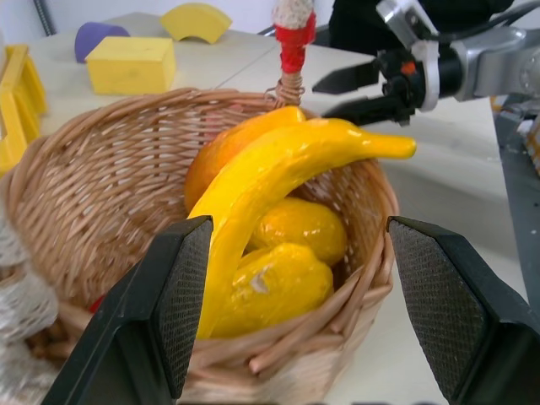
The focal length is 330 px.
The orange-yellow fruit @ (232, 147) appears at a camera distance of 22 centimeters.
The spot at (102, 178) is at a depth of 23 centimeters.
The distance from the orange-yellow fruit @ (232, 147) to the spot at (177, 304) is 16 centimeters.
